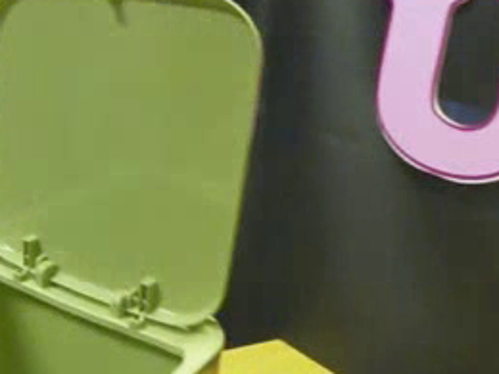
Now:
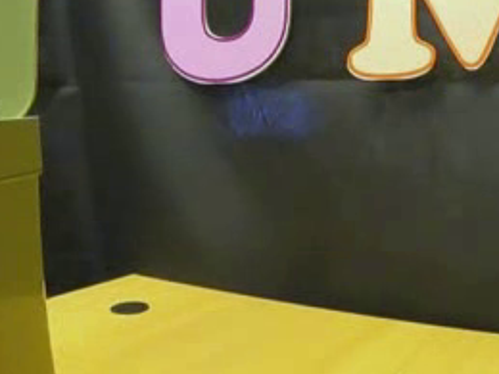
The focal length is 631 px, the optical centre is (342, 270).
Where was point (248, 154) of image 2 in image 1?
[448, 268]
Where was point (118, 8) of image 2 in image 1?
[329, 38]
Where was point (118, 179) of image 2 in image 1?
[288, 233]
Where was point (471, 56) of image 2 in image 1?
out of view
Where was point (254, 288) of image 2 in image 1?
out of view
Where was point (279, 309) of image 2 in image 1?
out of view
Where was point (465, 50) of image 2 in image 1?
out of view
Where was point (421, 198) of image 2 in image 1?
out of view
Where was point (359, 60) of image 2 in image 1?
out of view
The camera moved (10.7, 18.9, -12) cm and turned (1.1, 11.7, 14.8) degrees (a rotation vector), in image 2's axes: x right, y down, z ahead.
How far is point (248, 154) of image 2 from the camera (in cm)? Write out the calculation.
In image 1: (448, 268)
Lens distortion: too large to triangulate
Depth: about 85.5 cm
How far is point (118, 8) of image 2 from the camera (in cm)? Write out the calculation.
In image 1: (329, 38)
Lens distortion: too large to triangulate
Depth: about 92.0 cm
